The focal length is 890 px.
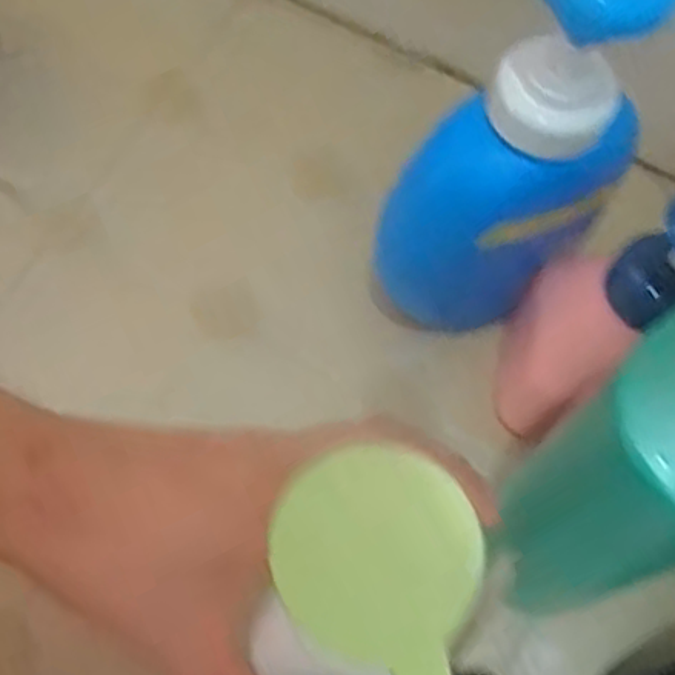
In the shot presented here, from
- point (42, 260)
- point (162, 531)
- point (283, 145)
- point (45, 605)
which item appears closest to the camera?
point (162, 531)

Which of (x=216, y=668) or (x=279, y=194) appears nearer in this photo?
(x=216, y=668)

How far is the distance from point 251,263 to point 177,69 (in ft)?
0.46

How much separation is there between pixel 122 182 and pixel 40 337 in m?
0.10

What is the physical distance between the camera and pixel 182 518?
23.9cm

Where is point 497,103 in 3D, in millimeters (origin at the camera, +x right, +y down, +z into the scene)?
(60, -88, 337)

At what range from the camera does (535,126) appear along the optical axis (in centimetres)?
33.1

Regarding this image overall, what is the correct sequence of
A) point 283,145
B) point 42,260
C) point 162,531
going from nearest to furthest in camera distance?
point 162,531 → point 42,260 → point 283,145

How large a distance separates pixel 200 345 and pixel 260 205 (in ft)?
0.29

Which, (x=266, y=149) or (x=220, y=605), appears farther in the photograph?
(x=266, y=149)

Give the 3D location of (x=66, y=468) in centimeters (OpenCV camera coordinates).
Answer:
(-7.5, 3.6, 24.4)

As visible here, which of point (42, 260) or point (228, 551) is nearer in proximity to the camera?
point (228, 551)

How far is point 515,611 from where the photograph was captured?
16.14 inches

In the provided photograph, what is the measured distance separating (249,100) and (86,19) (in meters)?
0.12

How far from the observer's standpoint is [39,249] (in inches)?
18.06

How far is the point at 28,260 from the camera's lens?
1.495ft

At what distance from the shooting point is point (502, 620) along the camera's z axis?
0.41 m

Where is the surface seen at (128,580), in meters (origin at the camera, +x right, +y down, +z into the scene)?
(-0.056, 0.064, 0.235)

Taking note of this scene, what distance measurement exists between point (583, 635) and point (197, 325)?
233 mm

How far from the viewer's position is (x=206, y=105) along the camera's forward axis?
0.52 m

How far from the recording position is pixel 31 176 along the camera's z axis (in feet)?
1.57

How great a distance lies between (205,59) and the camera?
528 millimetres

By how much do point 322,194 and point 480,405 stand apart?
142 mm
